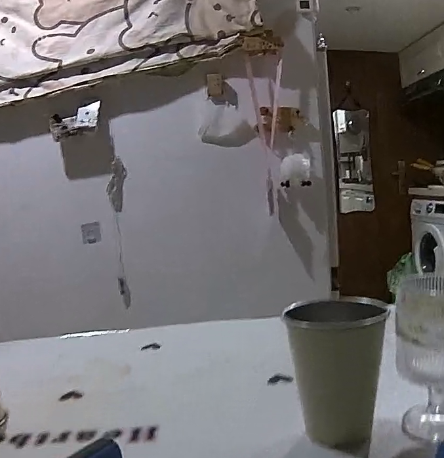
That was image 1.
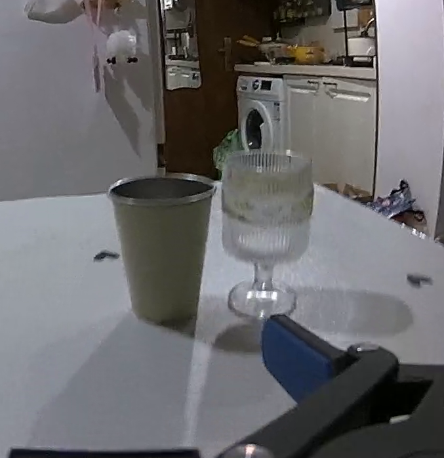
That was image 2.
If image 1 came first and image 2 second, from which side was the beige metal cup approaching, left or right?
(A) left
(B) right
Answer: B
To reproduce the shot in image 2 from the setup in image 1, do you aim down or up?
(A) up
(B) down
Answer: B
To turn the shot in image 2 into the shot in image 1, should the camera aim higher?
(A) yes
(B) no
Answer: A
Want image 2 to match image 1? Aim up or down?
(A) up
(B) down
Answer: A
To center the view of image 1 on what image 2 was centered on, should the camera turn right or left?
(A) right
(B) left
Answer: A
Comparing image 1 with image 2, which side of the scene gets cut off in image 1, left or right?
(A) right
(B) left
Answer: A
